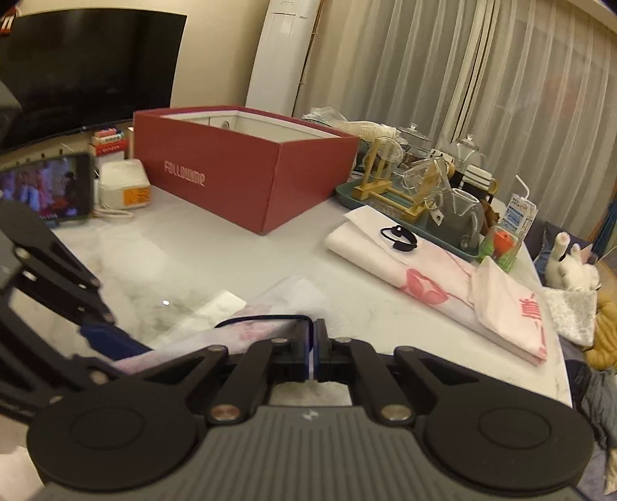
Query: Which is nearest the camera out of the surface at [421, 313] and the surface at [204, 205]?
Options: the surface at [204, 205] | the surface at [421, 313]
Result: the surface at [421, 313]
Query: Which one is more distant from the lens: the surface at [286, 231] or the surface at [138, 106]?
Options: the surface at [138, 106] | the surface at [286, 231]
Result: the surface at [138, 106]
Query: How far from the surface at [421, 313] is the surface at [138, 106]?
Options: 181.5cm | 38.5cm | 83.6cm
Result: 181.5cm
